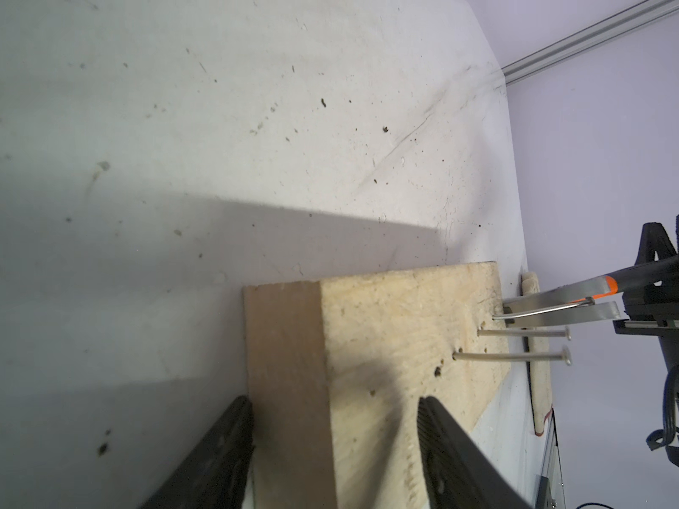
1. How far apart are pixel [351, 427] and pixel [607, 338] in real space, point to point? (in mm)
768
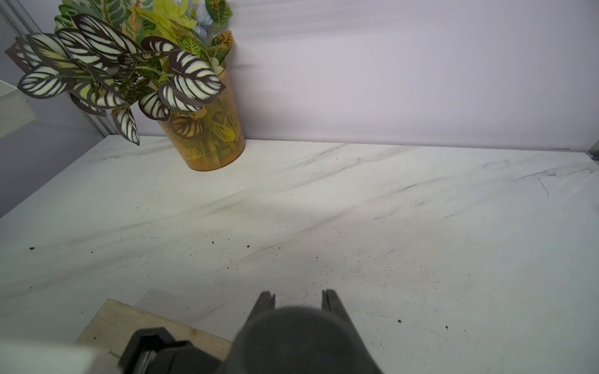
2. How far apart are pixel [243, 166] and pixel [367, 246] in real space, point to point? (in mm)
292
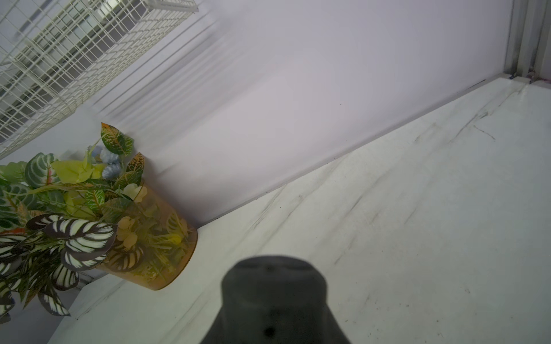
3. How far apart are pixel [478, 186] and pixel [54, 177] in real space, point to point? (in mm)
676
